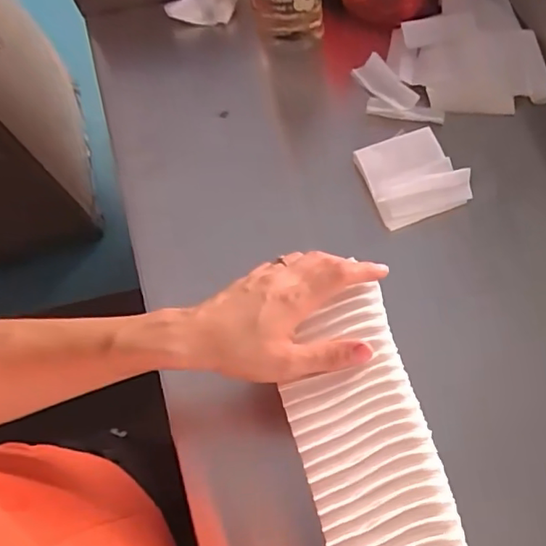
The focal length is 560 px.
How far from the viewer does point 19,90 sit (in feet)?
4.66

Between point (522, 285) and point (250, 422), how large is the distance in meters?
0.32

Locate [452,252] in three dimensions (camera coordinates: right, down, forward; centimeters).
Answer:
(19.6, -2.1, 57.8)

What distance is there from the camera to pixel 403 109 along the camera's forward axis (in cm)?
63.6

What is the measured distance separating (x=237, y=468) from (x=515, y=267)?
36.1 cm

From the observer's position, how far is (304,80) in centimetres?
70.5

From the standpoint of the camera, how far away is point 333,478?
0.39 m

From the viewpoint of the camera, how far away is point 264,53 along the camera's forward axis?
0.73 m

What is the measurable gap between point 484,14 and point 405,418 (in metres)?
0.53

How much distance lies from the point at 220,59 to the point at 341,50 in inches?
6.03

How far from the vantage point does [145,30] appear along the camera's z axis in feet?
2.51

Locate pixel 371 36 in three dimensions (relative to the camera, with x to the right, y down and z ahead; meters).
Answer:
(0.128, -0.275, 0.689)

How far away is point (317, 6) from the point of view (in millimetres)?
705

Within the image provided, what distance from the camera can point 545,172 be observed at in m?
0.59

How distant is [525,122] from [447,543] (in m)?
0.48

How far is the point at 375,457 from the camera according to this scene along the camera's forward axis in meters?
0.39

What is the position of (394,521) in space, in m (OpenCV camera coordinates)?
(0.087, 0.176, 0.368)
